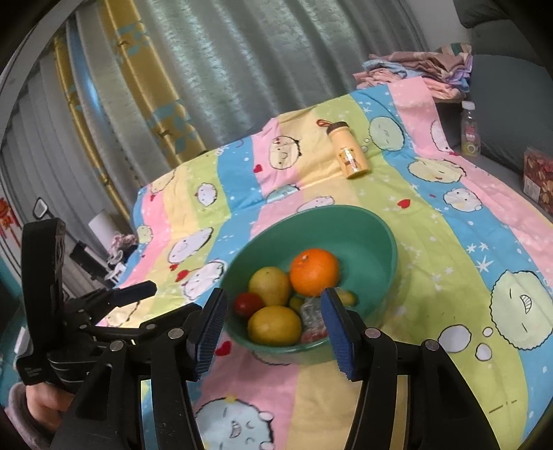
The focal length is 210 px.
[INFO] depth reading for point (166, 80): 78.7 cm.
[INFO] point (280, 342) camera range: 20.2 cm.
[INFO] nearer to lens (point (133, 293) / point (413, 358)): Point (413, 358).
